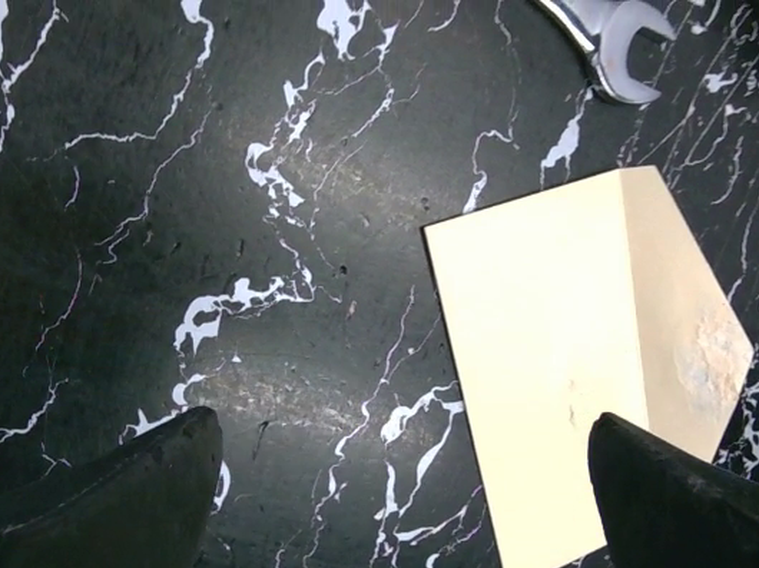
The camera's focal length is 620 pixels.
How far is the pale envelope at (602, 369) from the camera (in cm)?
33.6
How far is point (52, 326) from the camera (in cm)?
24.7
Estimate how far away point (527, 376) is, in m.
0.330
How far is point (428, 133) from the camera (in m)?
0.282
